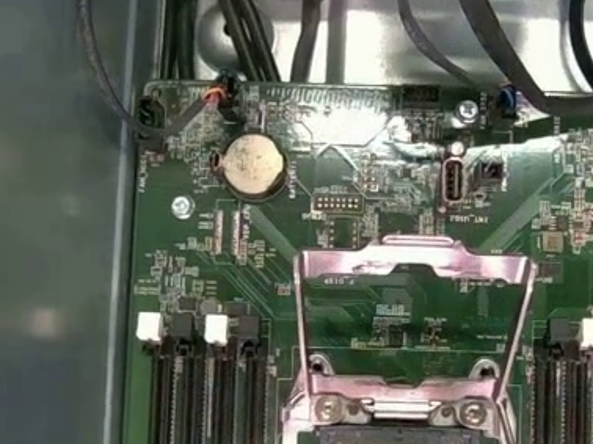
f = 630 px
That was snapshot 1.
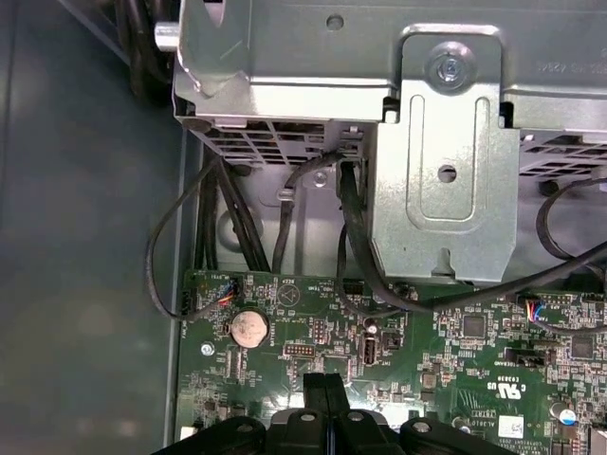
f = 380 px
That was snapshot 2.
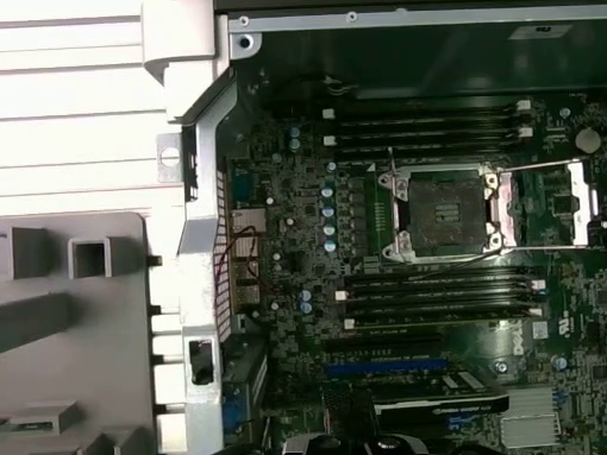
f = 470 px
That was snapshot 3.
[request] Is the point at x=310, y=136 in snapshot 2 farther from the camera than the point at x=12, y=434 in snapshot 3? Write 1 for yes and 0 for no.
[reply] 0
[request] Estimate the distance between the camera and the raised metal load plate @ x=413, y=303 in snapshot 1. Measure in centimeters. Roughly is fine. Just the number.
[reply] 20
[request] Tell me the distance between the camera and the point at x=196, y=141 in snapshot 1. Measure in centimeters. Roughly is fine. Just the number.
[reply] 22
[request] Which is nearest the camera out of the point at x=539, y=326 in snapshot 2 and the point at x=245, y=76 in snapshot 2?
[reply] point at x=245, y=76 in snapshot 2
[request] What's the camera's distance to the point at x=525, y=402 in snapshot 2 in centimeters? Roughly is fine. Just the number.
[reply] 20
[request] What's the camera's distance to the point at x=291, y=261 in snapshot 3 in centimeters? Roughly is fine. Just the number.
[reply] 36
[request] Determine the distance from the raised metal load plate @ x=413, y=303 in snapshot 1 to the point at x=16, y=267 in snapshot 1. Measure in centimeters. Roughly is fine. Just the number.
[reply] 12
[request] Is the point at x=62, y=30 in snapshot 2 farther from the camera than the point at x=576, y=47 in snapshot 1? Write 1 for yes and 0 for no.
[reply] 0
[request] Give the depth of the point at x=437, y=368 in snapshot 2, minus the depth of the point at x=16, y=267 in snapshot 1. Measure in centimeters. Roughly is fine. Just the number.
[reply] 5
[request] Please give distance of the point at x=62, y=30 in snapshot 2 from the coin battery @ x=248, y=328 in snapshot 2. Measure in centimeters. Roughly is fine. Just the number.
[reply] 15
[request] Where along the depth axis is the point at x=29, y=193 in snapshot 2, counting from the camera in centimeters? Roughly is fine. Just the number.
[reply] 10
